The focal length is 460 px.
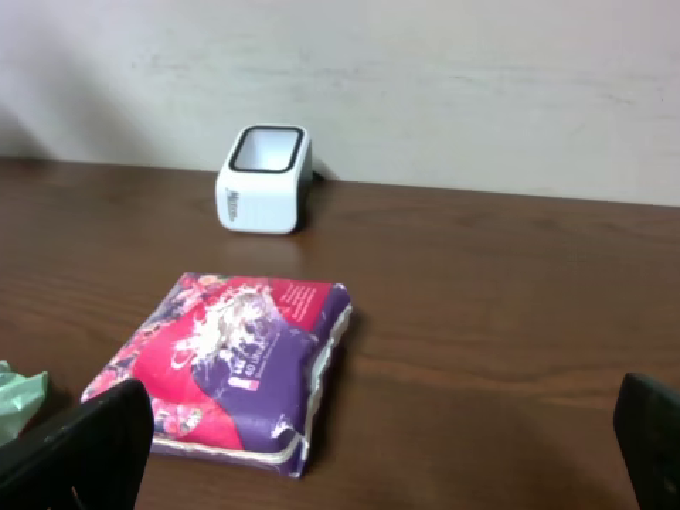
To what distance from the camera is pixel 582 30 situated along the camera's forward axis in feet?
1.522

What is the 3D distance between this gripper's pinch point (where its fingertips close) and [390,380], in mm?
232

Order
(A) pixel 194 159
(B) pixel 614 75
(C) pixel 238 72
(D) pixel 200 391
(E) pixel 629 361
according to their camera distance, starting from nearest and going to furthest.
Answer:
(D) pixel 200 391 → (E) pixel 629 361 → (B) pixel 614 75 → (C) pixel 238 72 → (A) pixel 194 159

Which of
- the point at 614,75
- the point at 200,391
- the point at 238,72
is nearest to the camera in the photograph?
the point at 200,391

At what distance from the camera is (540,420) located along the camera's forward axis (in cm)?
28.1

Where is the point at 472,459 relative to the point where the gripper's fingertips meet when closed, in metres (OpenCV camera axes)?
(0.070, 0.085, 0.167)

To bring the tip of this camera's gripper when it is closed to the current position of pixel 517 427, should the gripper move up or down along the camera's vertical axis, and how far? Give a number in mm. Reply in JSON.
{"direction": "down", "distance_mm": 73}

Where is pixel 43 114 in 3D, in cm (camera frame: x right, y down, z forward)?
(-42.9, -20.5, 69.8)

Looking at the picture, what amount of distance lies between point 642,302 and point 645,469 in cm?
35.6

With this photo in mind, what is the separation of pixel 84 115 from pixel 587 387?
0.715m

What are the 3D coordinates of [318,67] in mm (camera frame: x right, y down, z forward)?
(-25, -227, 558)

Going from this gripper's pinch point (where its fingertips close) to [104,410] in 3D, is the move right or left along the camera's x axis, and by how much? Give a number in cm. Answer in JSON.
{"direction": "left", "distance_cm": 4.8}

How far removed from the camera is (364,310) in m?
0.386

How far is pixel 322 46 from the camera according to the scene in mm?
545

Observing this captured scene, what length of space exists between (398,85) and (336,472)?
437 millimetres

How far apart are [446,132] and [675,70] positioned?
0.821ft

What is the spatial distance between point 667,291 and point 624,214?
15.5cm

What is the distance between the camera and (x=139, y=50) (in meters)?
0.608

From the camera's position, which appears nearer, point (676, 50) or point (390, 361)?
point (390, 361)

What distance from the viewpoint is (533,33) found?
478mm

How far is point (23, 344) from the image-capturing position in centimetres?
37.3

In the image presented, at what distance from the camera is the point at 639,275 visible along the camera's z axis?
40.7 cm

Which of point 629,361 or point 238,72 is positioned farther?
point 238,72

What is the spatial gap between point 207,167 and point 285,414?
508 millimetres

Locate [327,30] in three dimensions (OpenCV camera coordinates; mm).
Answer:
(-13, -261, 535)

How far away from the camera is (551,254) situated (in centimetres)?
44.6

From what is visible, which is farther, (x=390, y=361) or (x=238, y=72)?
(x=238, y=72)
